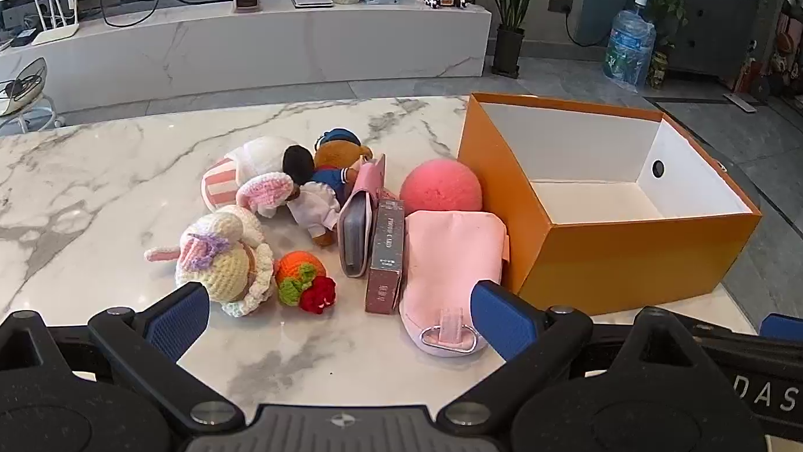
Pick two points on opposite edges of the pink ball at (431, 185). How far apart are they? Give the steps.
Physical size ≈ 7.5 cm
Edge pixels: (401, 187), (480, 184)
Apparent size = √((480 − 401)² + (187 − 184)²) = 79 px
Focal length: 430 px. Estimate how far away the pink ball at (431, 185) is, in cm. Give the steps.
Distance = focal length × physical size / apparent size = 430 × 7.5 / 79 = 40.8 cm
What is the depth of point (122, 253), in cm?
39.2
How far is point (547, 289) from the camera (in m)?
0.313
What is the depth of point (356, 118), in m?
0.628
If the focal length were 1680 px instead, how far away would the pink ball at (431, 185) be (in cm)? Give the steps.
Distance = focal length × physical size / apparent size = 1680 × 7.5 / 79 = 159.5 cm
